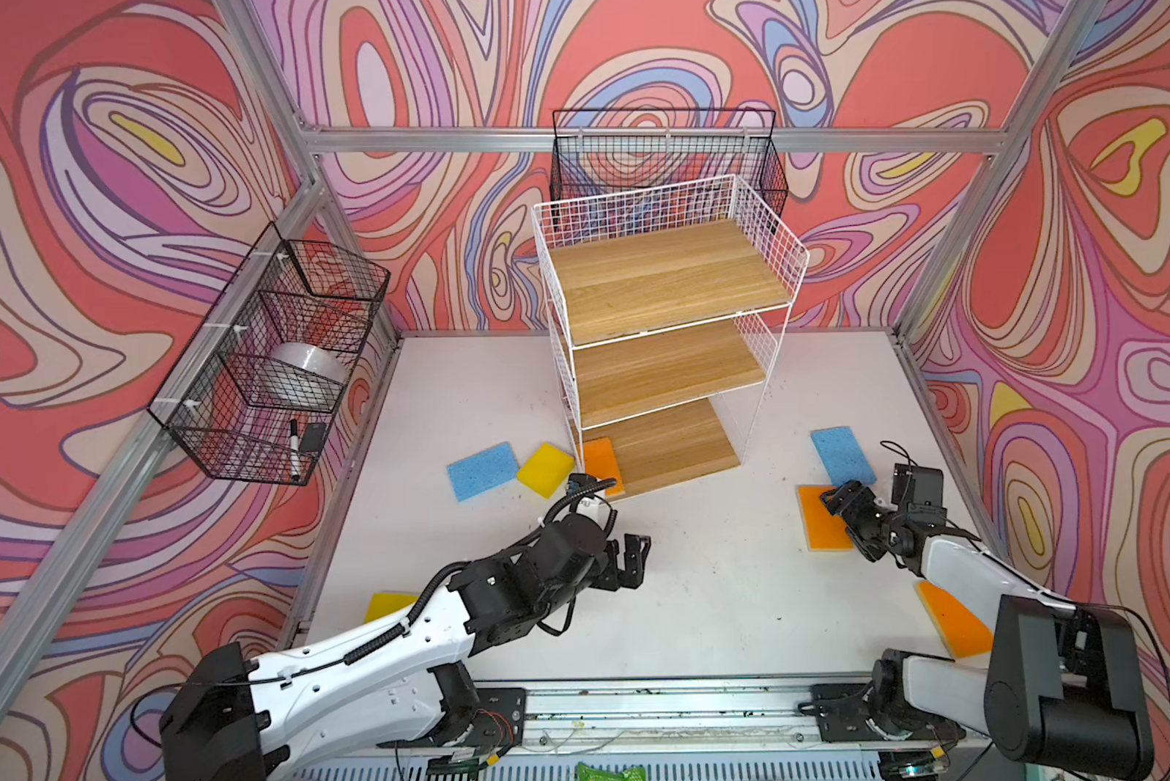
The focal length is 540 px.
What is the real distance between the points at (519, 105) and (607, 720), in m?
0.97
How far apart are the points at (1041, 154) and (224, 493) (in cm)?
136.1
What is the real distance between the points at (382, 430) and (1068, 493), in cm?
119.9
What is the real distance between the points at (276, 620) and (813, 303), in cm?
119.6
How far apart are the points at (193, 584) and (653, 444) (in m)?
0.71
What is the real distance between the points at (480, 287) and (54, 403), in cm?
73.5
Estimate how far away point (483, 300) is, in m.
1.21
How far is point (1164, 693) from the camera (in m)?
0.67
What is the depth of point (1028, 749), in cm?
41.6
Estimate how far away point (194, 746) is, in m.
0.43
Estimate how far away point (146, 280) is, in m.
0.63
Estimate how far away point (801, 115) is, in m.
0.93
